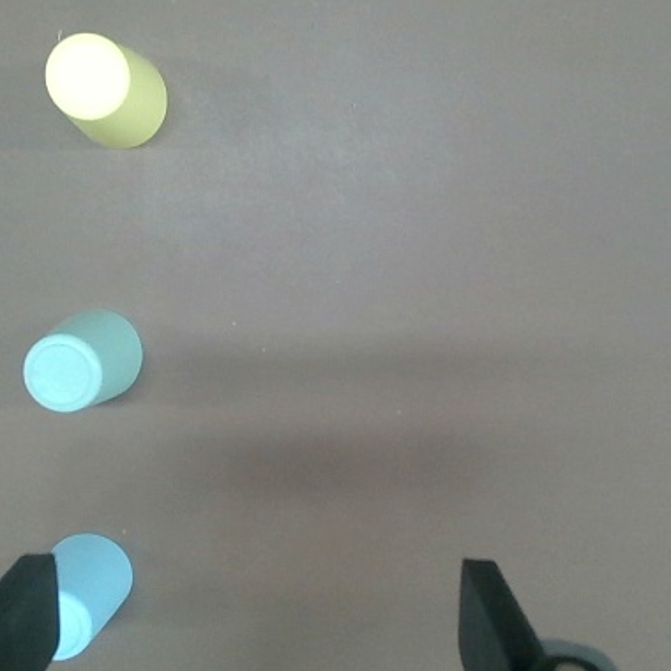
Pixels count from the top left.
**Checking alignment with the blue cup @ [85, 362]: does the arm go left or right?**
left

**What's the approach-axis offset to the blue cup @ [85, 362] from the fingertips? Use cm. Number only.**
31.8

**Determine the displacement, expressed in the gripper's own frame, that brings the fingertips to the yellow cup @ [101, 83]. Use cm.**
left 12.7; up 18.6; forward 31.6

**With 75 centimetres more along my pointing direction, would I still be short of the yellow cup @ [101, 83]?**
No

